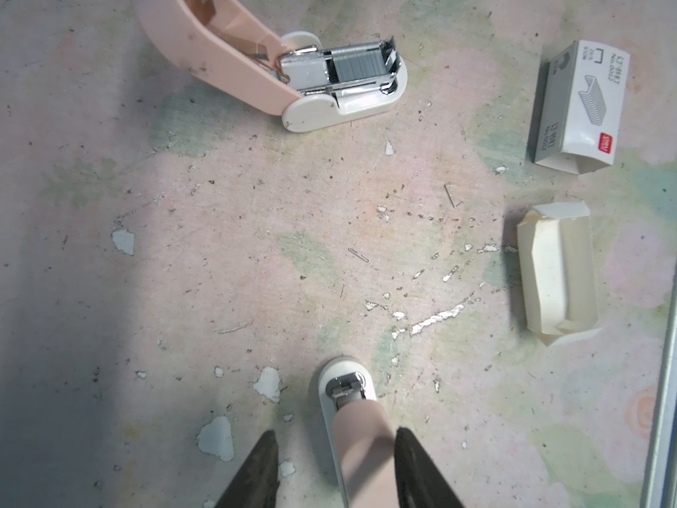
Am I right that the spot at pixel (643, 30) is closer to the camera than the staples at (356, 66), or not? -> no
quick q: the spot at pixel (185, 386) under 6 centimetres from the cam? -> no
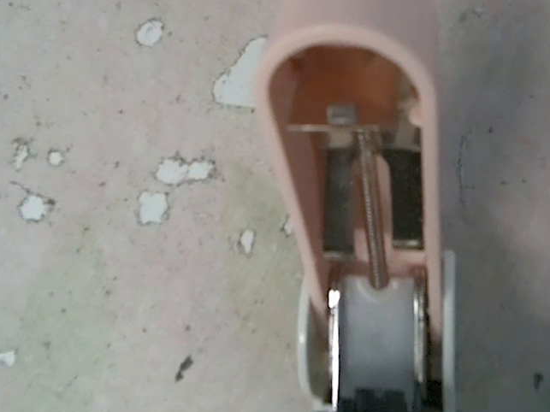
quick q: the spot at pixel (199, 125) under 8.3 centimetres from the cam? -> no
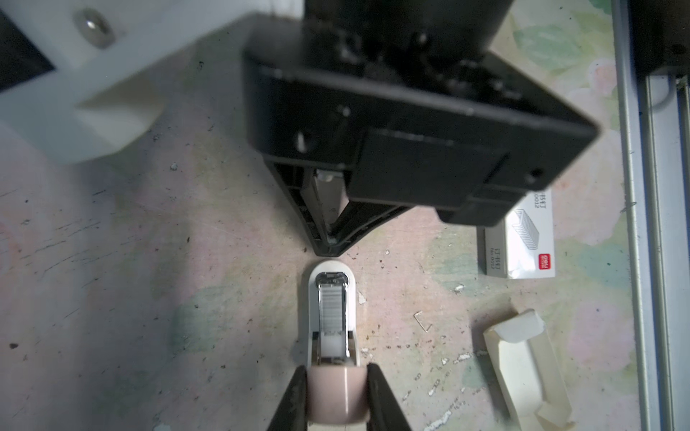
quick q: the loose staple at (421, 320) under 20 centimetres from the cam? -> yes
